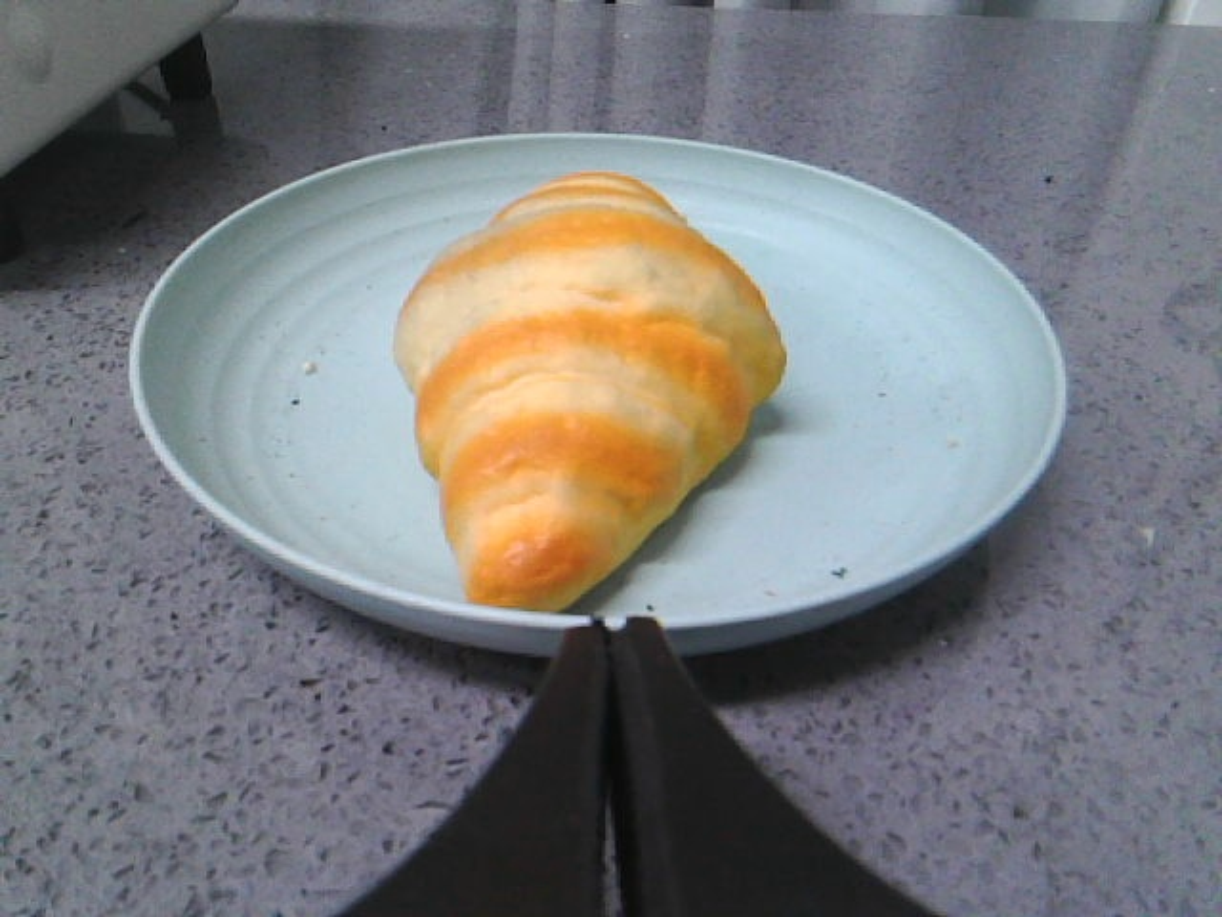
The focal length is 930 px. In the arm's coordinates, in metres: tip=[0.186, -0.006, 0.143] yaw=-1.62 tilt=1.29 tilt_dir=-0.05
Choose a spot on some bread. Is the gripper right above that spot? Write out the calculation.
Bread: at (571, 390)
Where the gripper would land: (621, 857)
Error right in the image ≈ -0.007 m
Error up in the image ≈ 0.069 m
Image right, in the arm's axes = (cos(yaw), sin(yaw)) = (cos(-1.62), sin(-1.62)) = (-0.049, -0.999)
Image up, in the arm's axes = (-sin(yaw), cos(yaw)) = (0.999, -0.049)
Move = error right × image right + error up × image up = -0.007 × (-0.049, -0.999) + 0.069 × (0.999, -0.049) = (0.069, 0.004) m
Goal = tip + move = (0.186, -0.006) + (0.069, 0.004) = (0.255, -0.002) m
Length of the move = √(0.069² + 0.004²) = 0.069 m
Lined up (within 0.02 m)? 0.069 ≥ 0.02, so no
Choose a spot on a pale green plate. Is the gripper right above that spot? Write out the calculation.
Pale green plate: at (915, 421)
Where the gripper would land: (621, 857)
Error right in the image ≈ 0.072 m
Error up in the image ≈ 0.104 m
Image right, in the arm's axes = (cos(yaw), sin(yaw)) = (cos(-1.62), sin(-1.62)) = (-0.049, -0.999)
Image up, in the arm's axes = (-sin(yaw), cos(yaw)) = (0.999, -0.049)
Move = error right × image right + error up × image up = 0.072 × (-0.049, -0.999) + 0.104 × (0.999, -0.049) = (0.100, -0.077) m
Goal = tip + move = (0.186, -0.006) + (0.100, -0.077) = (0.286, -0.083) m
Length of the move = √(0.100² + (-0.077)²) = 0.126 m
Lined up (within 0.02 m)? 0.126 ≥ 0.02, so no
